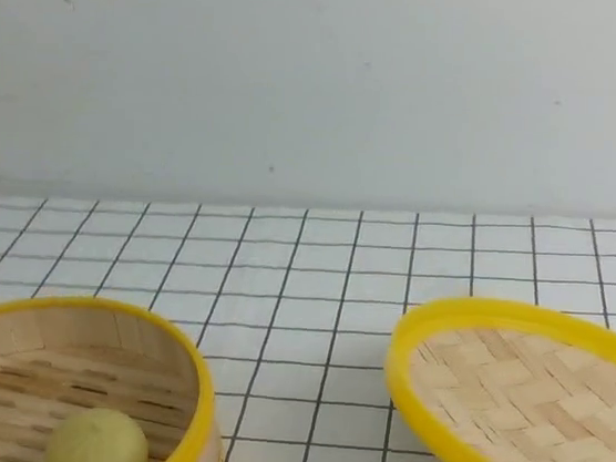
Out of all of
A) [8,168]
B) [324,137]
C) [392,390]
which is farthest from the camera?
[8,168]

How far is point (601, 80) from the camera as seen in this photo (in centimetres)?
79.9

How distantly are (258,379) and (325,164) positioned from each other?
0.26m

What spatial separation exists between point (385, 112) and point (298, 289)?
0.17 m

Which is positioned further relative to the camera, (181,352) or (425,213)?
(425,213)

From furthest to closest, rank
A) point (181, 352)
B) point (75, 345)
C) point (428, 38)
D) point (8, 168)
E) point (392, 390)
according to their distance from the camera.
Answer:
point (8, 168) > point (428, 38) > point (75, 345) > point (181, 352) > point (392, 390)

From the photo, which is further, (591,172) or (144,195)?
(144,195)

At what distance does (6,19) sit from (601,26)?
1.587 ft

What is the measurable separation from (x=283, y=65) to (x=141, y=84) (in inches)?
5.00

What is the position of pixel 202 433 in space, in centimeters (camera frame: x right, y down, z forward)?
(-5.9, 11.3, 55.3)

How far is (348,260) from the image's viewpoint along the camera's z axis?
0.82 metres

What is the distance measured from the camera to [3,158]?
0.94 meters

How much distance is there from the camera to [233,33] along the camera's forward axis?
0.83 m

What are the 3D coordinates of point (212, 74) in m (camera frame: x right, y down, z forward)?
(-0.080, -0.131, 0.855)

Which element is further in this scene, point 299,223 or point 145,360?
point 299,223

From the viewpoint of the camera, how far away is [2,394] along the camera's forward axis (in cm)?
64.5

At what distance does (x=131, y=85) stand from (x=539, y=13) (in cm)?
34.4

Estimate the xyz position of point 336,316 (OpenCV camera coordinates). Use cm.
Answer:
(2.1, 6.4, 75.4)

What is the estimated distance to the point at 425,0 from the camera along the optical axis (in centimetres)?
78.9

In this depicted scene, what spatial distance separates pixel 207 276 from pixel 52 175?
220 mm

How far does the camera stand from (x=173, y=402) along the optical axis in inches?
24.25

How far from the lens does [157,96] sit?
2.873 feet

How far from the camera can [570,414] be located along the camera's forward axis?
611 mm
